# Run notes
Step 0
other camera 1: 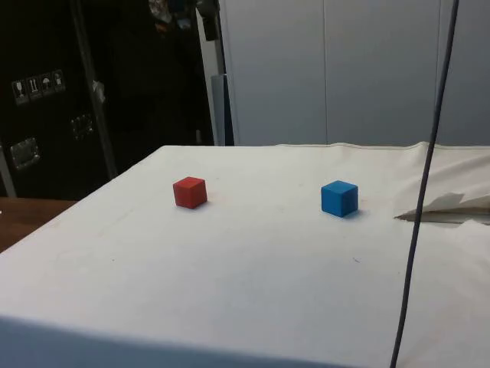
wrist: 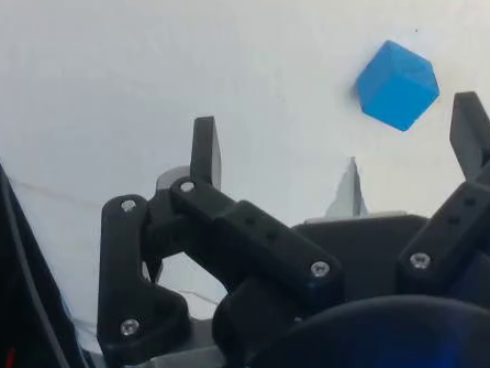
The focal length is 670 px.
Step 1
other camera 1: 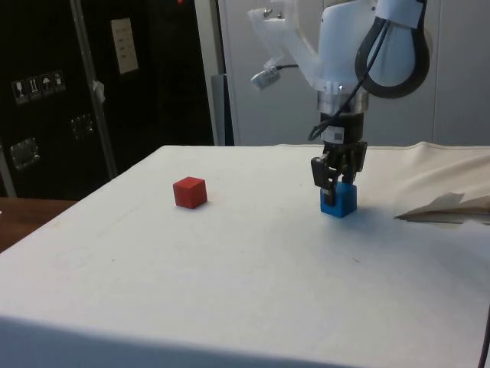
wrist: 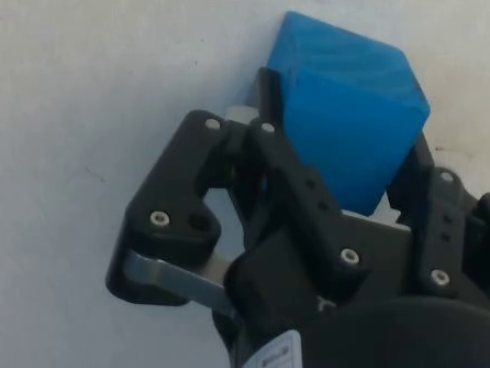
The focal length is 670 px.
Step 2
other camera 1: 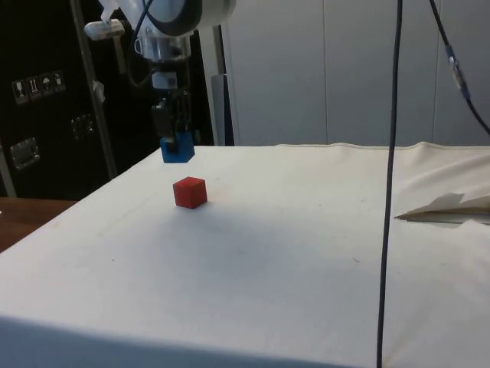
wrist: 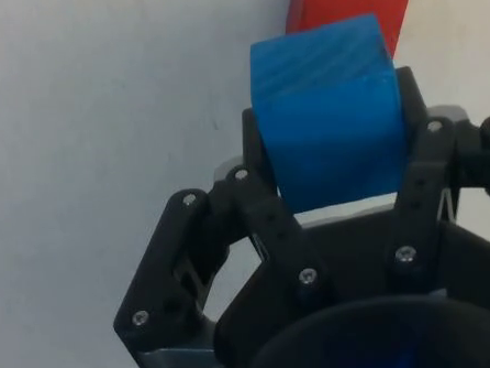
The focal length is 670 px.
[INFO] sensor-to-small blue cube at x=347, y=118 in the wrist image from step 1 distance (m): 0.22
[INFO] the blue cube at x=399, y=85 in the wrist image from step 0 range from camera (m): 0.57
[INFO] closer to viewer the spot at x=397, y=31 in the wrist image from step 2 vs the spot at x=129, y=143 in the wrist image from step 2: spot at x=397, y=31 in the wrist image from step 2
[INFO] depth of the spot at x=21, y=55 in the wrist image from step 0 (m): 0.63
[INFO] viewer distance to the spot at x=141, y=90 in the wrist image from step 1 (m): 0.27
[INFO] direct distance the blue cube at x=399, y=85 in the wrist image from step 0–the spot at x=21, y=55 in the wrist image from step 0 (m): 0.34
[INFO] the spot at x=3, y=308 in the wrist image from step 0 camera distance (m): 1.25
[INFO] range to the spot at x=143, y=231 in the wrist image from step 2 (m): 0.46
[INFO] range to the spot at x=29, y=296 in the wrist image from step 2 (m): 0.49
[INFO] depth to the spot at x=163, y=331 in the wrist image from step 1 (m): 0.35
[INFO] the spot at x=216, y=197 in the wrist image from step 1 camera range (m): 0.31
